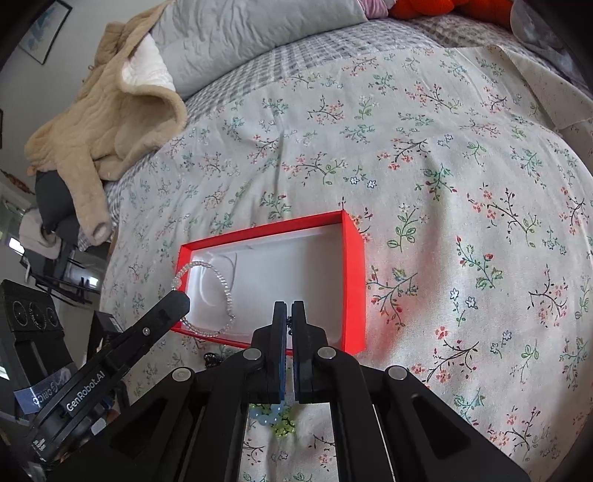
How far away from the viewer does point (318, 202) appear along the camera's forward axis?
22.4 centimetres

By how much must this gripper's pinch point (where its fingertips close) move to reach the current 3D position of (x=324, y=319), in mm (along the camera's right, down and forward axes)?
(22, 9, 17)

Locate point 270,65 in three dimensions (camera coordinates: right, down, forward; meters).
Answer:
(-0.043, -0.411, 0.380)

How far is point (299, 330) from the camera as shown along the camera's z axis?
0.095 meters

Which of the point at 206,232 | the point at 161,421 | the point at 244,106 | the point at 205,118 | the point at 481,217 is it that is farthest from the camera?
the point at 205,118

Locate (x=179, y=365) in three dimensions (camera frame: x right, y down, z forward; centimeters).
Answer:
(-14.2, 14.8, 24.3)

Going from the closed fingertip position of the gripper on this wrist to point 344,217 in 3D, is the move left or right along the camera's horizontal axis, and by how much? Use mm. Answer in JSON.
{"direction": "right", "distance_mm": 33}

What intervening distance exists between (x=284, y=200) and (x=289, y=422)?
0.730 ft

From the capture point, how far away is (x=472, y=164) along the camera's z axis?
0.514 feet

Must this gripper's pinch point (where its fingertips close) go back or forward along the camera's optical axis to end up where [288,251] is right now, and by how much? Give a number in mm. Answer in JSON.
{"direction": "forward", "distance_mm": 48}

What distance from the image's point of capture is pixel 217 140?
14.47 inches

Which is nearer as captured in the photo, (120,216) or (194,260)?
(194,260)

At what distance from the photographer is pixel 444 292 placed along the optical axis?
142 millimetres

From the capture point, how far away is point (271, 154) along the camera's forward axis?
0.319 meters

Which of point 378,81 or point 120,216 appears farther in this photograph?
point 120,216

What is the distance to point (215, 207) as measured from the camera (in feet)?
1.046

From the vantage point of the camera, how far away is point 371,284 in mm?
178

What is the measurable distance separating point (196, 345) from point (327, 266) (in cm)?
19.1

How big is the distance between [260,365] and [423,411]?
5.9cm

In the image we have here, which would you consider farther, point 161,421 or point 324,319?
point 324,319

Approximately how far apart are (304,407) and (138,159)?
708 millimetres

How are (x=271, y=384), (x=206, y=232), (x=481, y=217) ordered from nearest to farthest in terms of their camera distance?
(x=271, y=384) < (x=481, y=217) < (x=206, y=232)

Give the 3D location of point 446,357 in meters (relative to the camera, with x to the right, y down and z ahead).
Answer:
(0.117, 0.080, 0.128)

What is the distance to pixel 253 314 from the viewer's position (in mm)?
180

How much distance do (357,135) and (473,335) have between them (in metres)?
0.249

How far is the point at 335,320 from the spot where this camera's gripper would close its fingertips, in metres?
0.031
